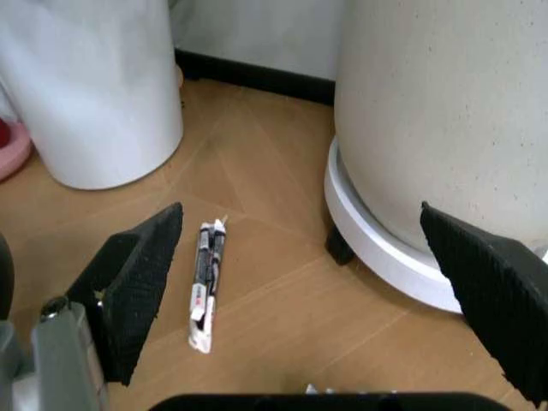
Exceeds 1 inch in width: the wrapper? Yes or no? Yes
